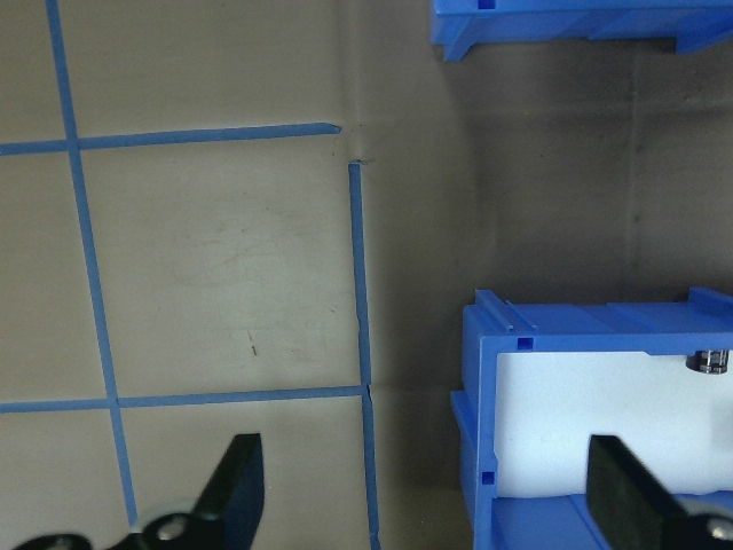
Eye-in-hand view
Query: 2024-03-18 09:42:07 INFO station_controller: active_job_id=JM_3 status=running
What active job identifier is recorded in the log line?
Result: JM_3
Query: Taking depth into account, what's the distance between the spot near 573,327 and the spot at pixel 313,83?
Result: Roughly 11.1 inches.
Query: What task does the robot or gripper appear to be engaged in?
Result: It appears to be preparing to pick up or place a small item at a blue plastic bin.
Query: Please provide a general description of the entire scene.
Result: The photo looks down on a brownish surface marked with a grid of blue tape on the left. On the right is a blue plastic bin with a white interior surface and a small dark object near its edge, while part of another blue plastic item is visible at the top. Dark gripper fingers extend into view from the bottom.
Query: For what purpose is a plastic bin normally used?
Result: A plastic bin is normally used for storing, sorting, or carrying items.
